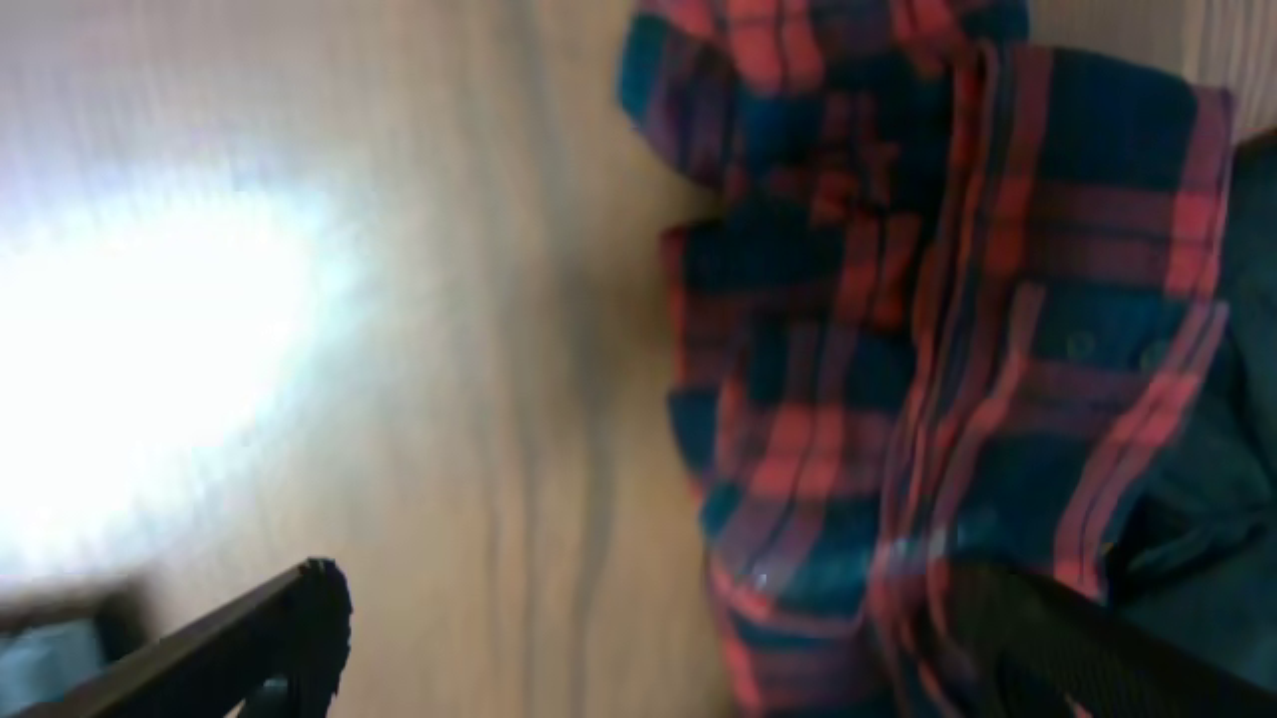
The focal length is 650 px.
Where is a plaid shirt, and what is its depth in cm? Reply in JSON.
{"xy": [950, 318], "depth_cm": 19.8}
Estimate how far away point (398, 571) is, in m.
0.217
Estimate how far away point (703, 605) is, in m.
0.253
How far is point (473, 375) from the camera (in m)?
0.207
